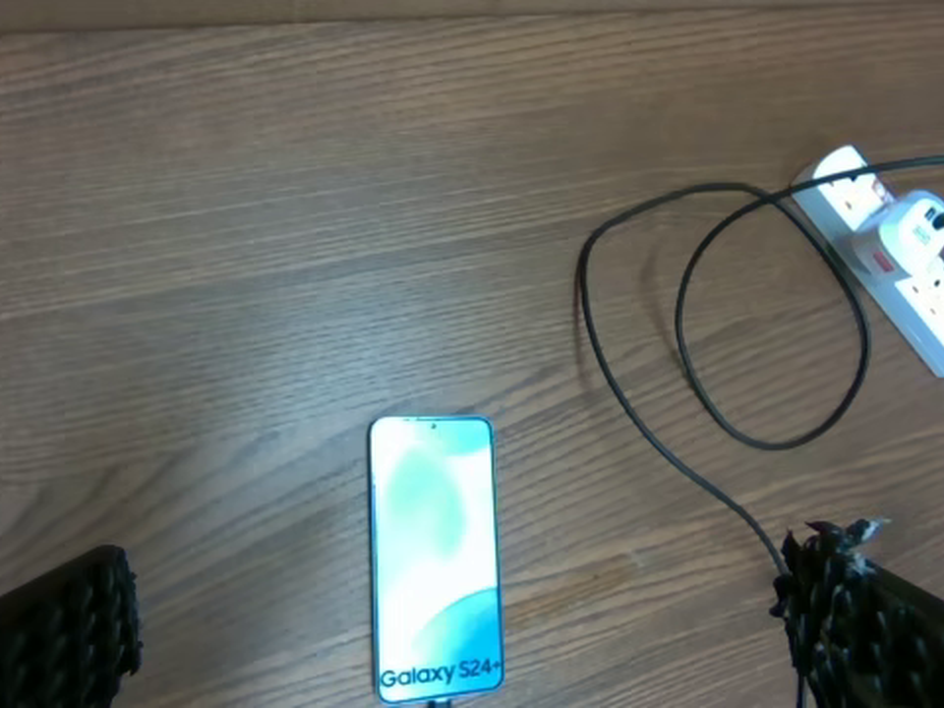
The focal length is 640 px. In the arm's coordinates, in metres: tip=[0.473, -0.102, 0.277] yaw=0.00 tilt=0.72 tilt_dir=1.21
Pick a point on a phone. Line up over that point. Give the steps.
Phone: pixel (431, 453)
Where the gripper would land: (290, 512)
Offset right in the image ≈ 0.079 m
Offset up in the image ≈ 0.034 m
Image right, in the arm's axes = (cos(yaw), sin(yaw)) = (cos(0.00), sin(0.00)) = (1.000, 0.000)
Image up, in the arm's axes = (-sin(yaw), cos(yaw)) = (0.000, 1.000)
Move = offset right × image right + offset up × image up = 0.079 × (1.000, 0.000) + 0.034 × (0.000, 1.000) = (0.079, 0.034) m
Target = tip + move = (0.473, -0.102) + (0.079, 0.034) = (0.552, -0.068) m
Distance to move = √(0.079² + 0.034²) = 0.086 m
Lined up before moving (within 0.02 m)? 0.086 ≥ 0.02, so no
